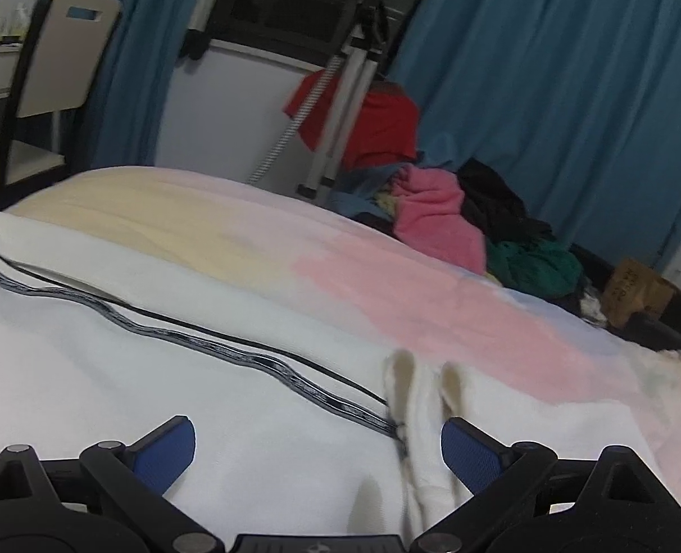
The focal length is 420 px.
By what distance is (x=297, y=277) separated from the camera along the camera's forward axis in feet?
1.328

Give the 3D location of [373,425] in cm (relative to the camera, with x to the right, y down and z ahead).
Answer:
(2.1, 9.4, 25.6)

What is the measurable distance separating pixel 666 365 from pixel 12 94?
5.400ft

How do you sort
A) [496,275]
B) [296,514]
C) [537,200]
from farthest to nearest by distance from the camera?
[537,200], [496,275], [296,514]

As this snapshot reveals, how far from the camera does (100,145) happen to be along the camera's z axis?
150.0 cm

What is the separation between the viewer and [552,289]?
3.964ft

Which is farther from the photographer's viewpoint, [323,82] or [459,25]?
[459,25]

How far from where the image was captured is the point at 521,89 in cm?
154.1

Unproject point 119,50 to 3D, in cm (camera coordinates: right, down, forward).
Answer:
(-87.2, -94.5, 136.1)

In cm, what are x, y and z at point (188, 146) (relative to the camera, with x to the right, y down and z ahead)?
(-63.8, -56.4, 166.2)

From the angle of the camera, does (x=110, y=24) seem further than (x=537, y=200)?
No

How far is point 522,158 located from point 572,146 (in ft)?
0.850

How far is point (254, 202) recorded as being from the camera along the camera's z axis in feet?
1.744

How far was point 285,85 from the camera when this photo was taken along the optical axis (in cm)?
156.8

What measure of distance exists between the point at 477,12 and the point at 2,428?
1.779 metres

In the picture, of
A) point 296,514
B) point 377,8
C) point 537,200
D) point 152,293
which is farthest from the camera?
point 537,200

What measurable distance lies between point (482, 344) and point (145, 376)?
344 mm

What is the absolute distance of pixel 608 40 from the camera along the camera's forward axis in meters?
1.373

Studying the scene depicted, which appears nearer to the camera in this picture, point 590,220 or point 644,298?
point 644,298

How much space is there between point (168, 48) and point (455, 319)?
5.117ft

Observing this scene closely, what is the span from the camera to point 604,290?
1690 mm

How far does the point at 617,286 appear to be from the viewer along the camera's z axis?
5.201 feet

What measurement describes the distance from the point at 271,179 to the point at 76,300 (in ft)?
4.908
